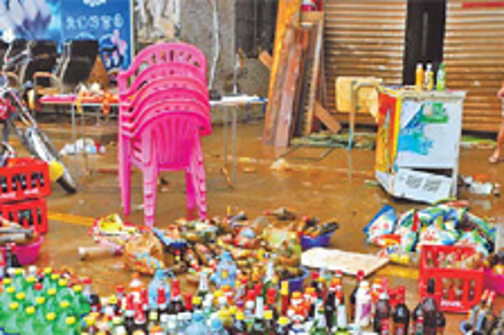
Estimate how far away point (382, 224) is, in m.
5.527
